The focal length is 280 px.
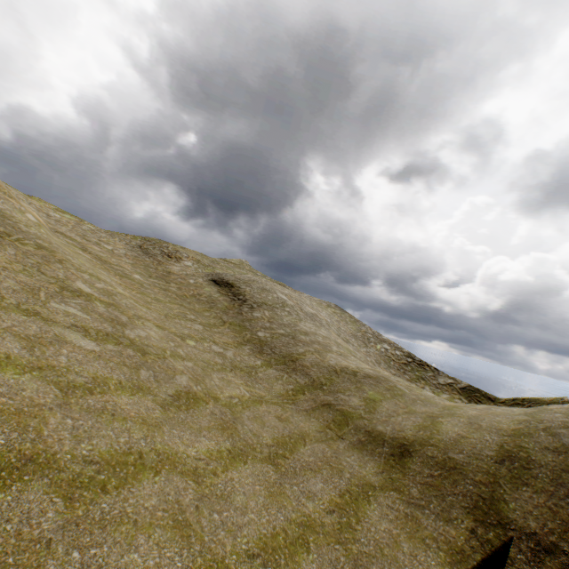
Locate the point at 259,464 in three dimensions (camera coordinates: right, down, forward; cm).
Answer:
(-86, 614, 970)

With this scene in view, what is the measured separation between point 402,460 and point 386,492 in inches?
79.4

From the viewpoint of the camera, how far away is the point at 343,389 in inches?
649

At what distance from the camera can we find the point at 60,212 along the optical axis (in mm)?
35312

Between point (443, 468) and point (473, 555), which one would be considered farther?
point (443, 468)

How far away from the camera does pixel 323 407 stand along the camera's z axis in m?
14.7

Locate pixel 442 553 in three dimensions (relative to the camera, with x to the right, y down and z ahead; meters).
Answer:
(4.44, 7.56, 8.00)

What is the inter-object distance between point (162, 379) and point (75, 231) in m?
25.3

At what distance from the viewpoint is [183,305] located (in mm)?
23453

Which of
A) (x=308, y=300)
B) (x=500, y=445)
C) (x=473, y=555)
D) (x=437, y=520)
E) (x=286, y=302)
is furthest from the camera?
(x=308, y=300)

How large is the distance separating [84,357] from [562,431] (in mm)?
18532

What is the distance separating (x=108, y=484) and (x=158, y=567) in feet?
6.92

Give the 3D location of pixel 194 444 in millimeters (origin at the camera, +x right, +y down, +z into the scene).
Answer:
(-2951, 5219, 9305)

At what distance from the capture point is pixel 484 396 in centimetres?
3284

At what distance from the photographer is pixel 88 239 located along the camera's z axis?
28672 millimetres

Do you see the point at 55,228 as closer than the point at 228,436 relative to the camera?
No

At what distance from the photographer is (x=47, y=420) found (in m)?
6.96

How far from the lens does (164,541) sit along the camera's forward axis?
6.05 meters

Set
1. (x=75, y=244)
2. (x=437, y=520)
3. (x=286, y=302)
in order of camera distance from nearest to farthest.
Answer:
(x=437, y=520) < (x=75, y=244) < (x=286, y=302)

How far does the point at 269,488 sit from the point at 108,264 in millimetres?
22149

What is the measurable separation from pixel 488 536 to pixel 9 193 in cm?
3112

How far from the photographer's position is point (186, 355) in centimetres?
1477

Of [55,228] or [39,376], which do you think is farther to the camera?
[55,228]
